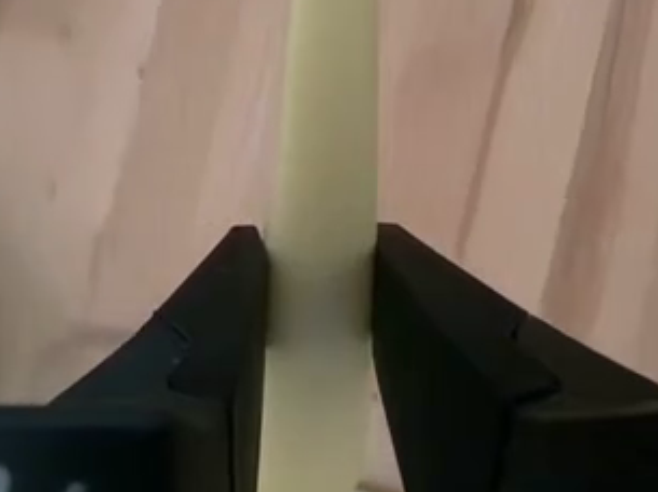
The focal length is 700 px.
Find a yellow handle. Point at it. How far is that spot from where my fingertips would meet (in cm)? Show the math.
Where the fingertips would meet: pixel (310, 267), depth ≈ 11.0 cm
Yellow handle: pixel (322, 214), depth ≈ 9.5 cm
Ahead = object depth - fingertip depth = 9.5 - 11.0 = -1.5 cm
Right of the fingertips ≈ 0.0 cm
Down from the fingertips ≈ -1.0 cm
Total distance = √(ahead² + right² + down²) = √((-1.5)² + 0.0² + (-1.0)²) = 1.8 cm
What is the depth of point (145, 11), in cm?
39.8
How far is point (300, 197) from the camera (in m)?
0.095
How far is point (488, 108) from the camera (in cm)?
36.3
